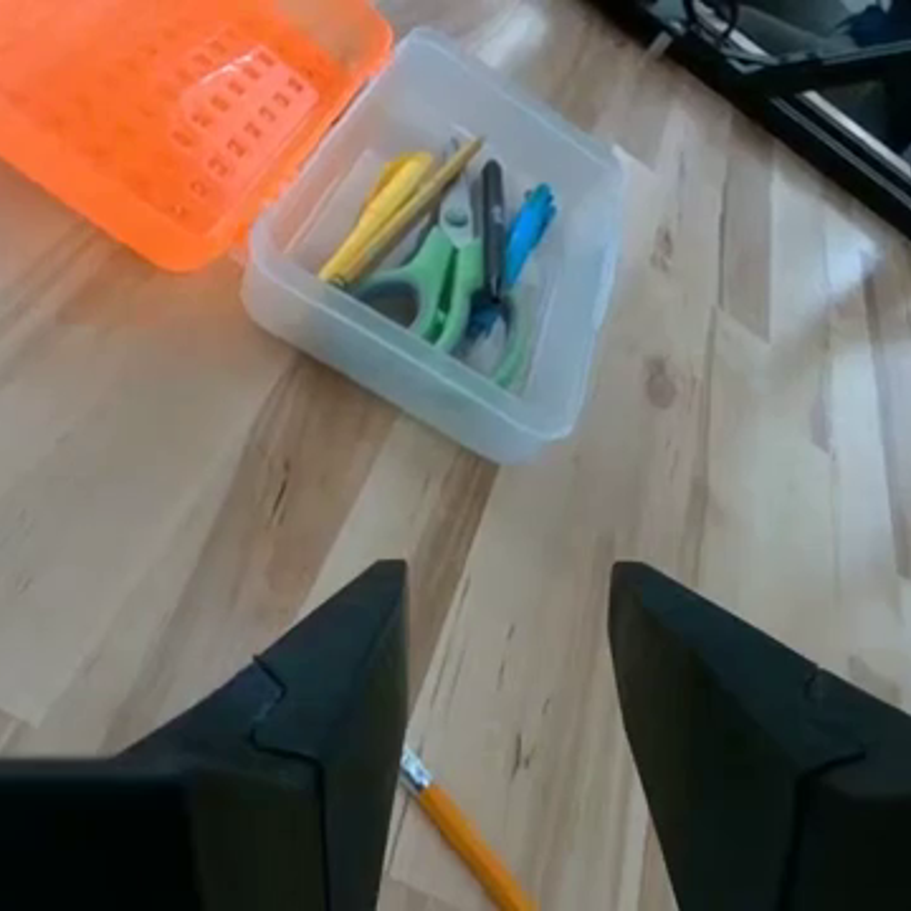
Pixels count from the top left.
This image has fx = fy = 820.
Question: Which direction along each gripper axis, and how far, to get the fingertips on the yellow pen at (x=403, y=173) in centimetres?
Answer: 3.0 to the left, 5.2 up, 29.5 forward

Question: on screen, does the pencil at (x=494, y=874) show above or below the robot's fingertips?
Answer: below

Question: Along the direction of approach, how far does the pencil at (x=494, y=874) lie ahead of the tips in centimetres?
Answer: 7.8

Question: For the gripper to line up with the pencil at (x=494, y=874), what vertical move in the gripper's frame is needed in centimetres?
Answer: 13.0 down

